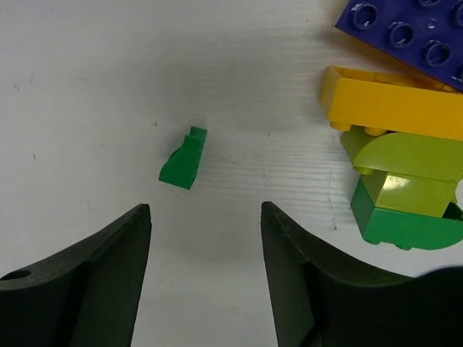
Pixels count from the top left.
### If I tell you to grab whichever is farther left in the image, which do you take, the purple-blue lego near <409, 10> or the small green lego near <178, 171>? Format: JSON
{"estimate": "the small green lego"}

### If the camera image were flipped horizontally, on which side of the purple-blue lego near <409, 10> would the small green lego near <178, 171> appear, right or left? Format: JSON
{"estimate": "right"}

